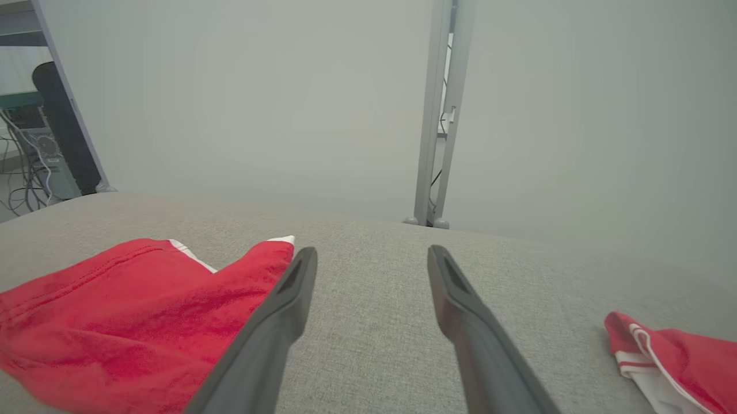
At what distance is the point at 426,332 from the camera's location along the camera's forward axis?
0.225 meters

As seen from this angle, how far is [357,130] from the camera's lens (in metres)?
0.628

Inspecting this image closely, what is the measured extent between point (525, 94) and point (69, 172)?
1.554 metres

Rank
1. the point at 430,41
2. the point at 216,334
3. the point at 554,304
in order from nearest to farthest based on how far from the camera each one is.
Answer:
the point at 216,334 < the point at 554,304 < the point at 430,41

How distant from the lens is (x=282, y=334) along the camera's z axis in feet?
0.241

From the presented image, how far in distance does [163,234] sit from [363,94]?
0.439 metres

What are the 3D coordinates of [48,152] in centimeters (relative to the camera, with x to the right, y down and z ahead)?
(-119.2, -19.9, 100.5)

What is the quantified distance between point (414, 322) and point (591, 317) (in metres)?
0.159

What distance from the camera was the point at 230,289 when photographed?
0.672ft

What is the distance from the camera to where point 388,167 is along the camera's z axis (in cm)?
65.0

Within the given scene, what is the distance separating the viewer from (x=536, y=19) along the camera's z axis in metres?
0.474

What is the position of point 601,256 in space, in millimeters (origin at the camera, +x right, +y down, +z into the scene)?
(298, 65, 353)

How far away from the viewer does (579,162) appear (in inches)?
21.47

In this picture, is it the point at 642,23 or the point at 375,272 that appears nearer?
the point at 375,272

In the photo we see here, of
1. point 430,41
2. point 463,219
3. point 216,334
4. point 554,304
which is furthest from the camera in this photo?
point 463,219

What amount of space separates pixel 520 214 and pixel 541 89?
25.8 centimetres

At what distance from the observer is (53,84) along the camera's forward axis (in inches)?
36.31

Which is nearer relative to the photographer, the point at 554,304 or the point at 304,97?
the point at 554,304

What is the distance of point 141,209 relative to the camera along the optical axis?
458 millimetres

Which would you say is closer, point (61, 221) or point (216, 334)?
point (216, 334)

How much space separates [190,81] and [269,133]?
0.207 m

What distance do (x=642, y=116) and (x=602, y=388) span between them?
52.9 centimetres

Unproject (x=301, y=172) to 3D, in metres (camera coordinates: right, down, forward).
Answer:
(-0.160, -0.082, 0.697)
